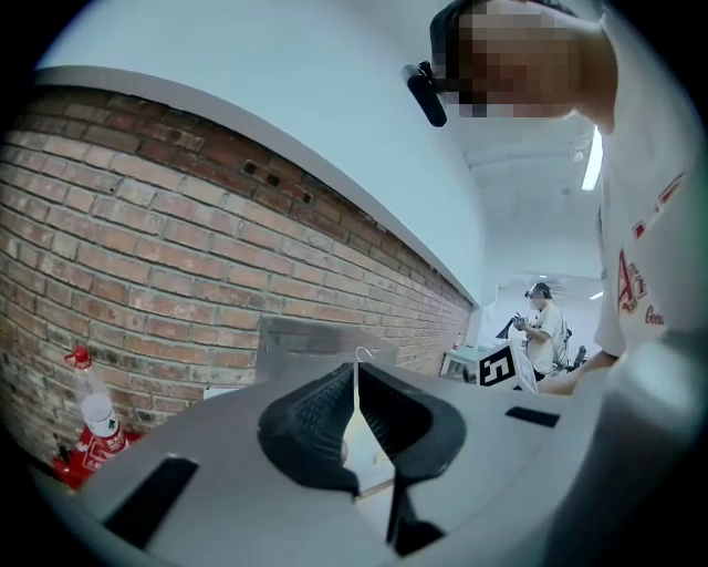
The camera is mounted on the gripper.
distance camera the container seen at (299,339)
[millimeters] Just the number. 527
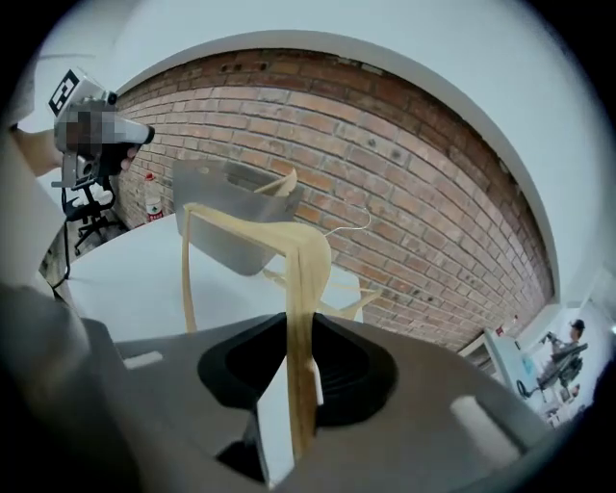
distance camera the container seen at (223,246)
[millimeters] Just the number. 338
